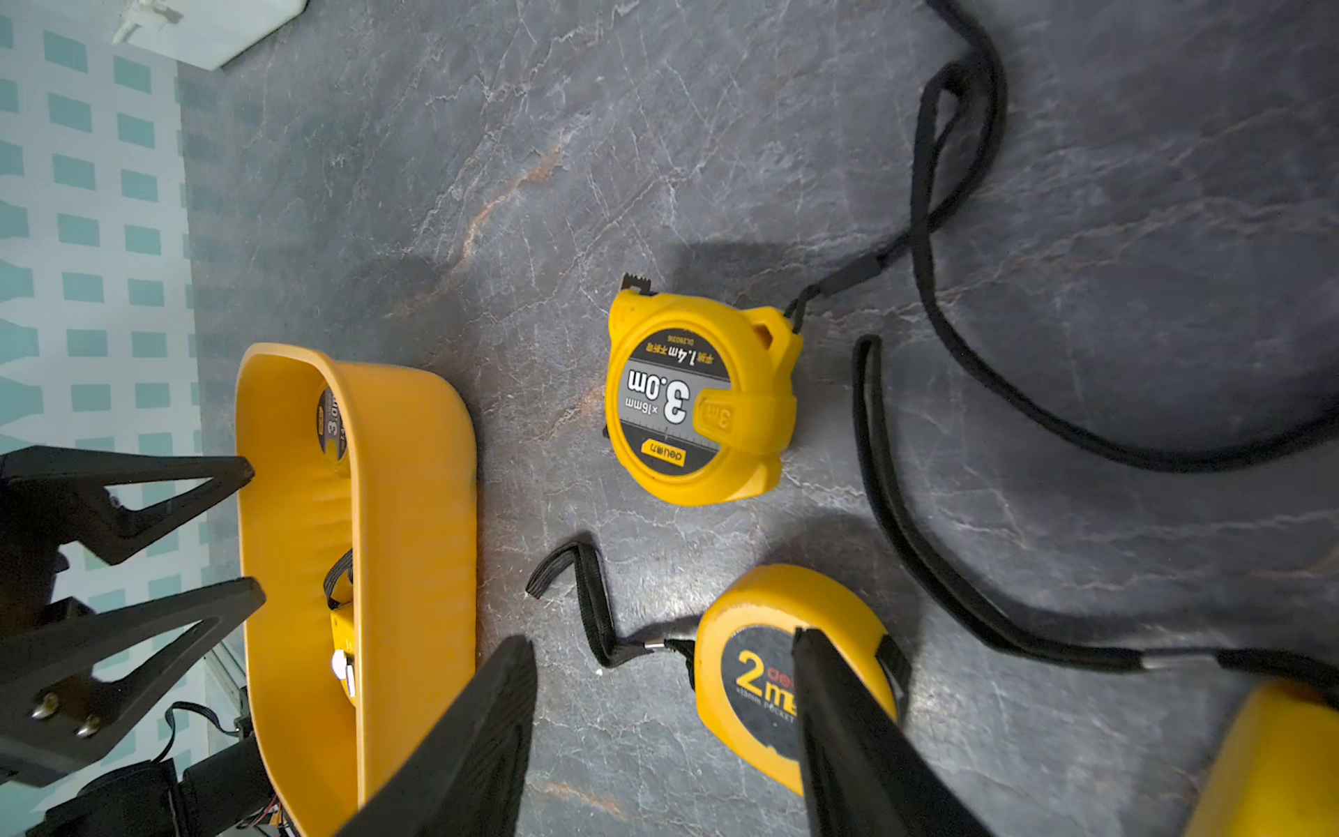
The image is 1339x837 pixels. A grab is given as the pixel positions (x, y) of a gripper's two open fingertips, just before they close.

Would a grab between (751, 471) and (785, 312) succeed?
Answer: No

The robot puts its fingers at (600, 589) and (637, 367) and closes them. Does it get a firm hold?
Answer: No

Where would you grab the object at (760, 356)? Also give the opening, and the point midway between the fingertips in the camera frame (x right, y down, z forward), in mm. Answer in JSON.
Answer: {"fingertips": [[753, 264], [766, 529]], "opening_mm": 78, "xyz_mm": [32, -2, 147]}

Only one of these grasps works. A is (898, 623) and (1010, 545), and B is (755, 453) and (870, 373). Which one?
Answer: A

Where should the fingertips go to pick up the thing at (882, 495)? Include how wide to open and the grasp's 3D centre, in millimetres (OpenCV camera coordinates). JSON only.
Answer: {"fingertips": [[865, 570], [962, 505]], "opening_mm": 32, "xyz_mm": [70, 35, 131]}

